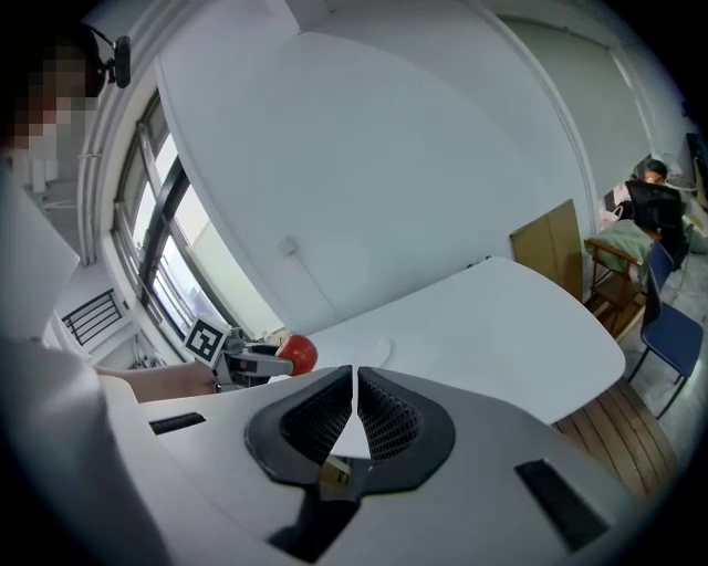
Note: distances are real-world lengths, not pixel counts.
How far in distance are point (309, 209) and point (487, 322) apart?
838mm

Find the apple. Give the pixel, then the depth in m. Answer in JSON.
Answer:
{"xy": [297, 354], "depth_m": 0.268}

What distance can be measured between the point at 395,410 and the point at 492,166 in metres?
1.034

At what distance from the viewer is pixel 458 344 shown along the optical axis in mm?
369

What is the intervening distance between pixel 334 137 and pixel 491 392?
3.357 ft

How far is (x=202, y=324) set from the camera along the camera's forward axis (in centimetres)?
20.5

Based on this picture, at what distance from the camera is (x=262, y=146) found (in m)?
0.658

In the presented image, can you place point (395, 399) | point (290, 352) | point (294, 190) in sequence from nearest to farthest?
1. point (395, 399)
2. point (290, 352)
3. point (294, 190)

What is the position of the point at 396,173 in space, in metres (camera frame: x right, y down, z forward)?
(0.175, -0.496, 0.664)

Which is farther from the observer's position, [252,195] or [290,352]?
[252,195]

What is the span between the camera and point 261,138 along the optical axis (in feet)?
2.105

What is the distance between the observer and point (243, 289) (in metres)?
1.309

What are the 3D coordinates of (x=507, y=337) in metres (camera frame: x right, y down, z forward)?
(0.336, 0.123, 0.293)

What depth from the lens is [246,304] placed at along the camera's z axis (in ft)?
4.500

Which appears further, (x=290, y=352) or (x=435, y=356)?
(x=435, y=356)

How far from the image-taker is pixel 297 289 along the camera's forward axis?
938mm

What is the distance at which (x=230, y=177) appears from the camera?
0.728m

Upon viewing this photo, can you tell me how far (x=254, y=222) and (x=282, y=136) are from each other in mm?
477
